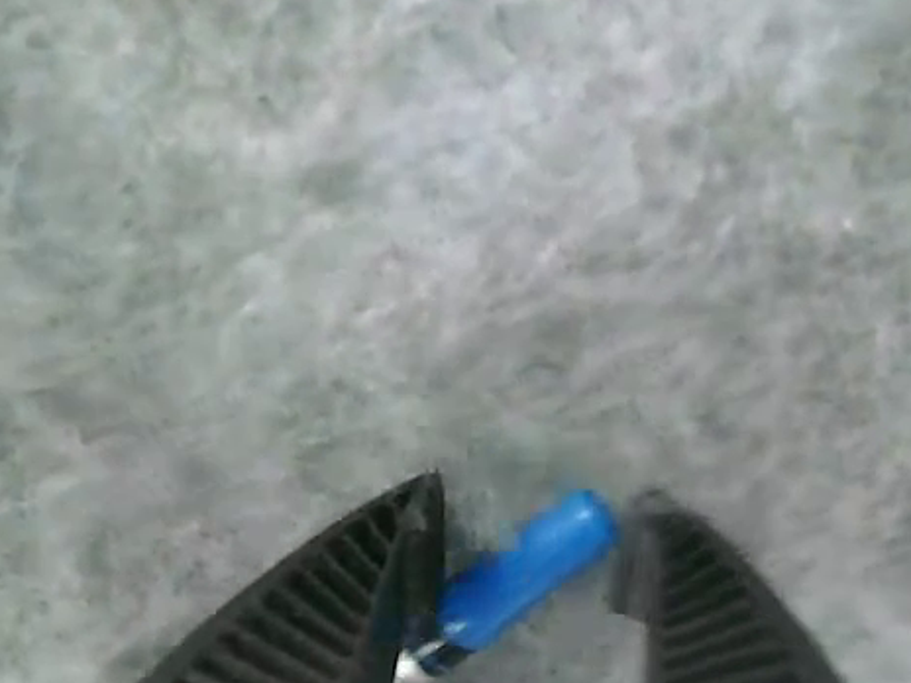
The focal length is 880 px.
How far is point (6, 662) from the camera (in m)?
0.136
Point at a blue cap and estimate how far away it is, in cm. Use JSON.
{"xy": [566, 538], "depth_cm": 12.0}
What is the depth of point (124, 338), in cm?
12.1
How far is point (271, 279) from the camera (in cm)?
11.7
